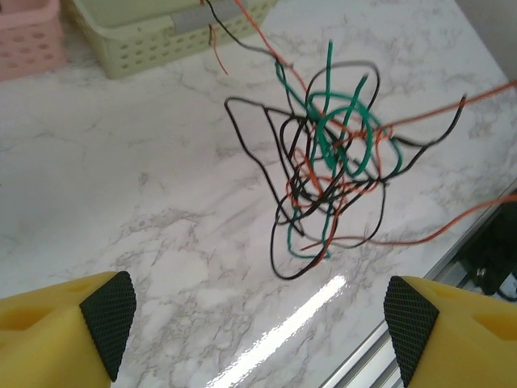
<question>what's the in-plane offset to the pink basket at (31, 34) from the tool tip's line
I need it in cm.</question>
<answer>left 18.4, up 6.2</answer>
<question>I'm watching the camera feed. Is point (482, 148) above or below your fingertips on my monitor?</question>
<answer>above</answer>
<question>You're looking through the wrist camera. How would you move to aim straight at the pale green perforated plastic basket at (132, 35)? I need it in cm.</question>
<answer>left 10.8, up 6.0</answer>
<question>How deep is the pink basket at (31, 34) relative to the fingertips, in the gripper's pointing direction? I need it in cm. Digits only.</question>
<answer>20.5</answer>
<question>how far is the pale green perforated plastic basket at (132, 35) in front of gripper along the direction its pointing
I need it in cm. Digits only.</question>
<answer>21.5</answer>
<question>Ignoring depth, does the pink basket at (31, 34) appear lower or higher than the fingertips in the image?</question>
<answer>higher</answer>
